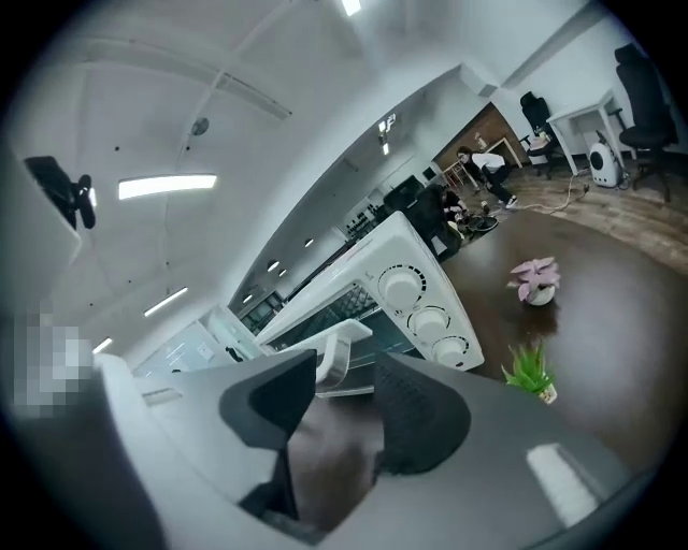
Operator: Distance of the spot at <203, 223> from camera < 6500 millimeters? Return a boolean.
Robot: true
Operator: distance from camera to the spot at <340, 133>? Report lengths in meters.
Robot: That's 2.009 meters.
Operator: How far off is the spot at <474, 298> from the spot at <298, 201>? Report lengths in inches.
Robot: It comes to 113.2 inches.
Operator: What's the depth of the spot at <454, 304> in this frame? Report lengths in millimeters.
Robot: The spot at <454, 304> sits about 171 millimeters away.
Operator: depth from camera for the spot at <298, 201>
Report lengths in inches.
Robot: The spot at <298, 201> sits about 103.3 inches away.
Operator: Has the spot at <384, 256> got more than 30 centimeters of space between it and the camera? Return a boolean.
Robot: false
